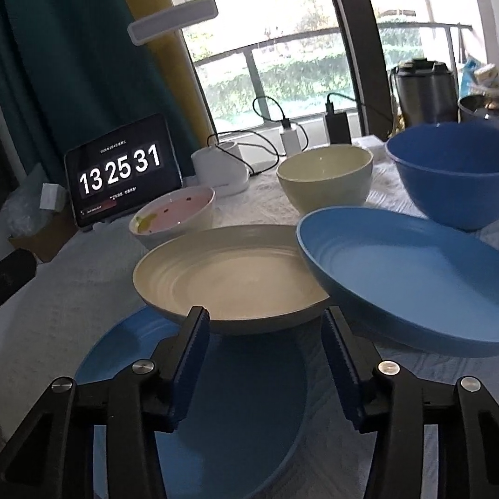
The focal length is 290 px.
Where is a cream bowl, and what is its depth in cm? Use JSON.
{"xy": [324, 180], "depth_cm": 28.2}
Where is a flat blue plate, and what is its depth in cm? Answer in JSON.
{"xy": [231, 422], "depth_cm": 16.0}
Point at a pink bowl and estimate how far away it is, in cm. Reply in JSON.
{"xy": [175, 212], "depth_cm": 39.6}
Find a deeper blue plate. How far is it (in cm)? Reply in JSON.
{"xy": [422, 282], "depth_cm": 18.7}
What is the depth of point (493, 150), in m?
0.243
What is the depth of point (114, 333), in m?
0.225
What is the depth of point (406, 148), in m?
0.297
